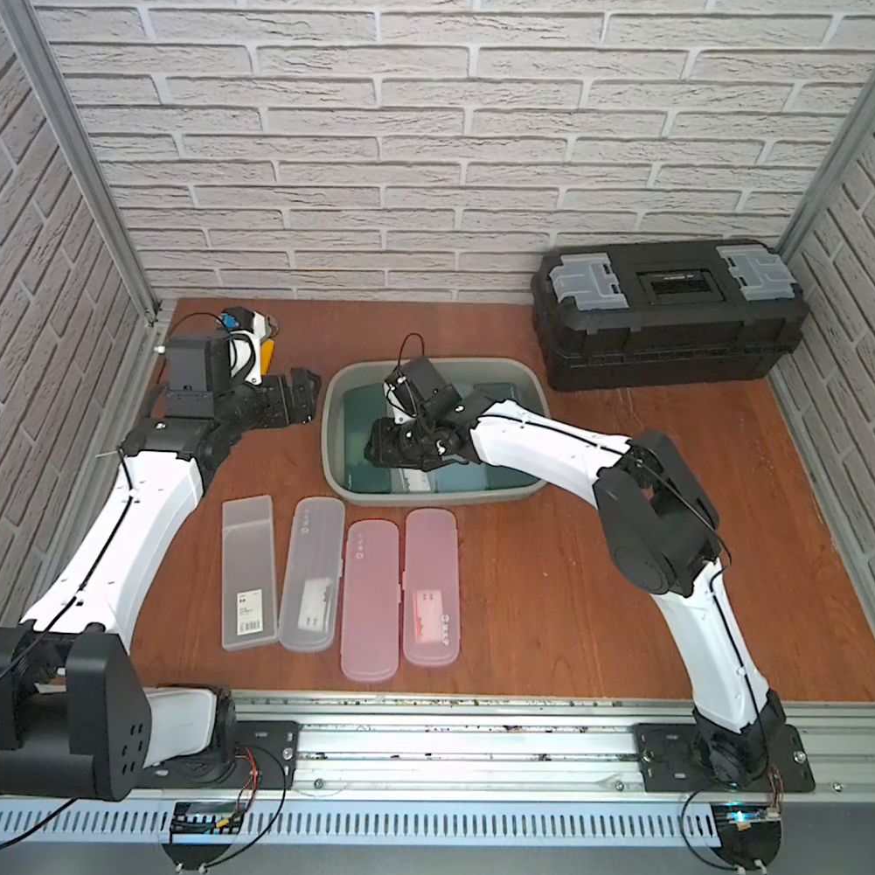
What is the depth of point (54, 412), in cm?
95.8
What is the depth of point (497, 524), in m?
0.960
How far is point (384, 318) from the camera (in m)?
1.233
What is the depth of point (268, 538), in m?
0.910
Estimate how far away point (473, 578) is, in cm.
90.0
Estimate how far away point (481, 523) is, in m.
0.956
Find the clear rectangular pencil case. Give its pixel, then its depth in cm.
(248, 591), 86.0 cm
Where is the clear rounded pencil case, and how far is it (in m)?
(313, 619), 0.845 m
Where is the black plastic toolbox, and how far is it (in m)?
(676, 316), 0.991 m
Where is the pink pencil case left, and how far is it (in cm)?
(371, 632), 84.1 cm
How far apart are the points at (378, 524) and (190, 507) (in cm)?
42.7
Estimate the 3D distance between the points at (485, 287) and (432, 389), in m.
0.499
